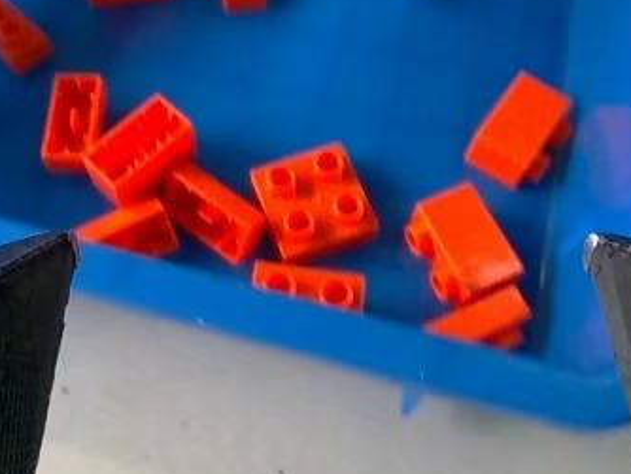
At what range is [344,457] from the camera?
0.203 metres

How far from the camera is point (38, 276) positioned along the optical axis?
0.282 ft

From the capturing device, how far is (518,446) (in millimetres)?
206

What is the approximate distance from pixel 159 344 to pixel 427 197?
0.298ft

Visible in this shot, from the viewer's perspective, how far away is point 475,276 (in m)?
0.205

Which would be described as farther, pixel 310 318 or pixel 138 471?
pixel 138 471

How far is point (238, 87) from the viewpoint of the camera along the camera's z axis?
0.791 ft

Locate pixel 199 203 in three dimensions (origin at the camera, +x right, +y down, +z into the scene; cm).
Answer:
(-3.4, -1.0, 21.4)

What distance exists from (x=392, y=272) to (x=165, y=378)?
7.1 centimetres

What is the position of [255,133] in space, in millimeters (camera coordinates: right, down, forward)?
(-19, -33, 234)

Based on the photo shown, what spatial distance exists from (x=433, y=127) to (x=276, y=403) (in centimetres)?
9.9

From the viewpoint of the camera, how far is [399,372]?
158 millimetres

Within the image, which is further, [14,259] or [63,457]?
[63,457]

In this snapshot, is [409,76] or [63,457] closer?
[63,457]

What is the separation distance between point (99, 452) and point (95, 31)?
0.139 m

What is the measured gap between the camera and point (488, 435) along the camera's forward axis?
0.679 ft

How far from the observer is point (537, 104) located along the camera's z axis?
0.227 meters

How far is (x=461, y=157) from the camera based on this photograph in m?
0.235

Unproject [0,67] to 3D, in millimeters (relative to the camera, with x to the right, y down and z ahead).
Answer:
(-106, -57, 240)

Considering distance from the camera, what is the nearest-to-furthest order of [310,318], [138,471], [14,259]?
1. [14,259]
2. [310,318]
3. [138,471]

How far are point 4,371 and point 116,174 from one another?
0.141m

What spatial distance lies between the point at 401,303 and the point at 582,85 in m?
0.094

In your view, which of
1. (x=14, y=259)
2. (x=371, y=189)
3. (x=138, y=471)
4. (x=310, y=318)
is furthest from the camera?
(x=371, y=189)
